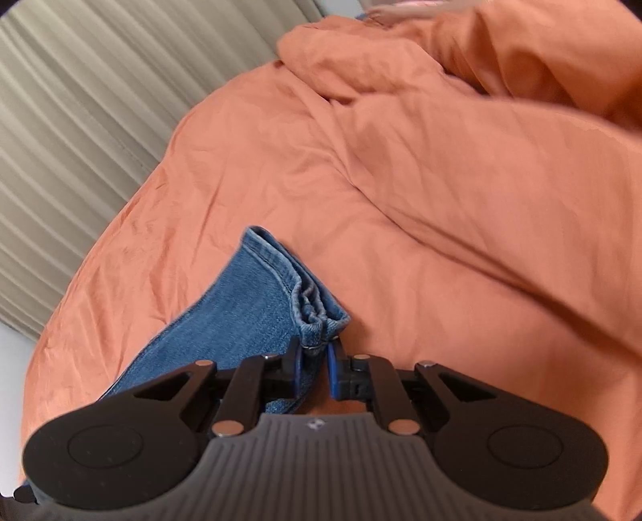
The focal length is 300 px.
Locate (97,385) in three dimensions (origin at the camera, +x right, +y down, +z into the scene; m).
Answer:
(-0.313, 0.162, 0.321)

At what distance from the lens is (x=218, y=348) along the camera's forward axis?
0.679 feet

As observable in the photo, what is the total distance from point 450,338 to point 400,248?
0.078m

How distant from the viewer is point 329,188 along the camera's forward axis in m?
0.275

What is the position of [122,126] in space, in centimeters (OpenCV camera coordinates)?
(-84.7, -63.9, 98.7)

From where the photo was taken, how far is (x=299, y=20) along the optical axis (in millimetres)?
1138

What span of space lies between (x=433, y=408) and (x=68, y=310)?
2.690 ft

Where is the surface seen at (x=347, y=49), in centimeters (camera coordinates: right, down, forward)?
(3.7, -26.8, 28.6)

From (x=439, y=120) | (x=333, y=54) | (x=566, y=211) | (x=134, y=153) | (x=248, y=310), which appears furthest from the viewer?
(x=134, y=153)

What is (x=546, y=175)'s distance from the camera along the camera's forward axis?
4.03 inches

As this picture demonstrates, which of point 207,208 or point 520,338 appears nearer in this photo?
point 520,338

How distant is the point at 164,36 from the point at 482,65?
1.402m

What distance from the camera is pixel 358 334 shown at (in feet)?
0.600

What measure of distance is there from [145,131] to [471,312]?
1397 mm

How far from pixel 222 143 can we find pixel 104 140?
1.022 meters

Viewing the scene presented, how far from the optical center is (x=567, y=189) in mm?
93

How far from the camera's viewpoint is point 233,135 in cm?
41.5

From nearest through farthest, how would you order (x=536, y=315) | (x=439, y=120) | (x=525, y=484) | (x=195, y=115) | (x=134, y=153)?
(x=525, y=484), (x=536, y=315), (x=439, y=120), (x=195, y=115), (x=134, y=153)

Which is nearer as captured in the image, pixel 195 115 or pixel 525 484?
pixel 525 484

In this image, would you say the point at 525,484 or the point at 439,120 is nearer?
the point at 525,484

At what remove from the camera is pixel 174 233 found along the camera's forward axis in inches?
14.96

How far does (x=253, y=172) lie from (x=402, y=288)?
0.247m

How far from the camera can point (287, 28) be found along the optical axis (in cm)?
113.7
